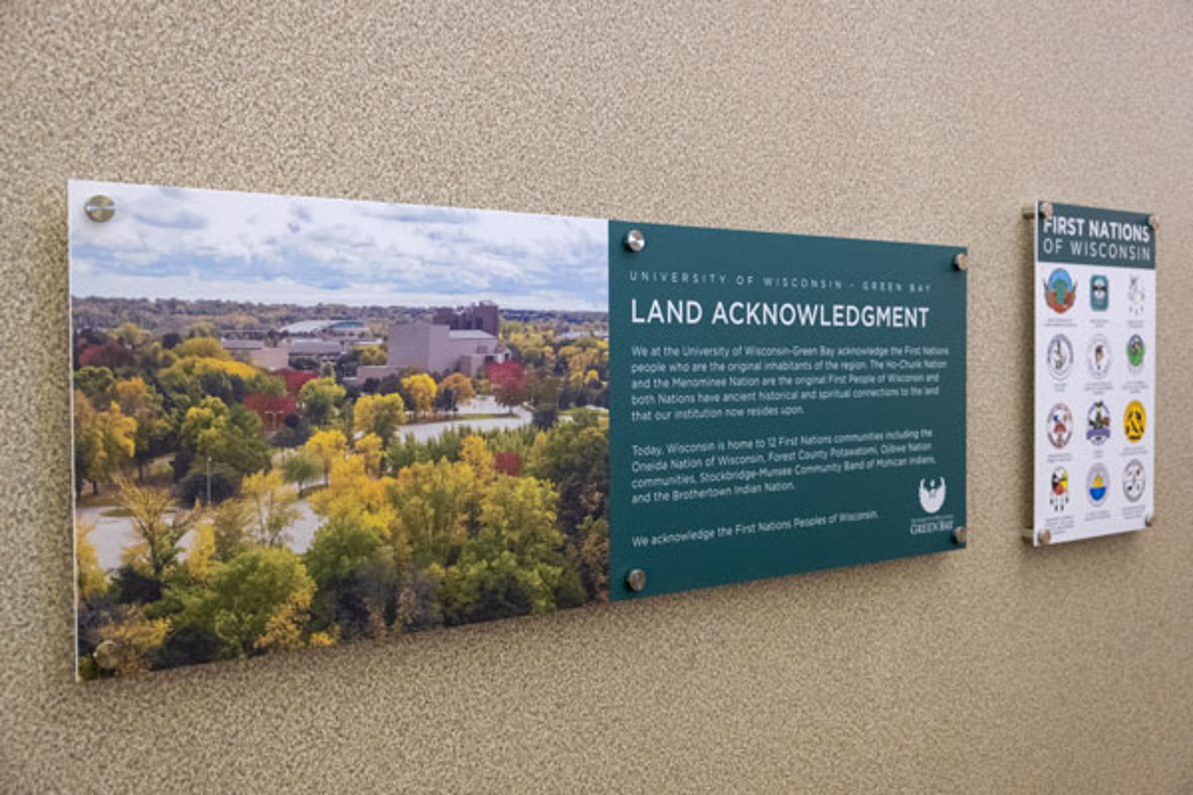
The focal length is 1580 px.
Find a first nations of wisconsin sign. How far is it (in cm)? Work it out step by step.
Pixel: (1092, 370)
Edge pixels: (1088, 537), (1092, 207)
Apparent span = √((1092 - 1088)² + (537 - 207)²) = 330 px
Actual span ≈ 45.1 cm
Depth = focal length × actual span / apparent span = 1580 × 45.1 / 330 = 215.9 cm
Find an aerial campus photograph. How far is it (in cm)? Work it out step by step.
Pixel: (329, 422)
Edge pixels: (74, 454), (607, 390)
Apparent span = √((607 - 74)² + (454 - 390)²) = 537 px
Actual span ≈ 49.9 cm
Depth = focal length × actual span / apparent span = 1580 × 49.9 / 537 = 146.8 cm
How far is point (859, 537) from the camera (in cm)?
184.5
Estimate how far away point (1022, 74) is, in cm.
209.2
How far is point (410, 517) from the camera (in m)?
1.51
